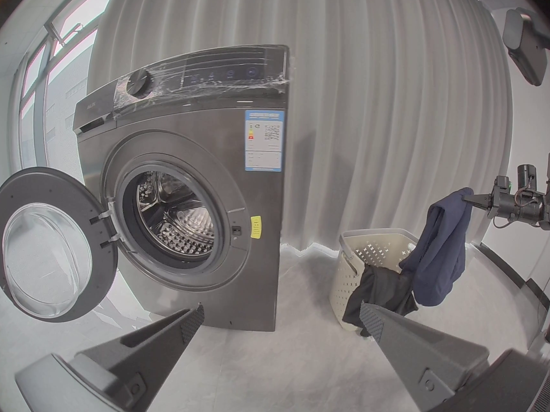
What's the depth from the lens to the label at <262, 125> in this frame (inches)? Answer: 10 in, roughly.
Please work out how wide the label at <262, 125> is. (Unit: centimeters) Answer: It's about 7 cm across.
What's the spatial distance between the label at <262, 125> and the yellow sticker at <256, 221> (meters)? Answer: Straight line: 0.19 m.
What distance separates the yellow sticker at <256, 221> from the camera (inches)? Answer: 14 in.
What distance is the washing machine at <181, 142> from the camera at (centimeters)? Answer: Close to 28 cm.
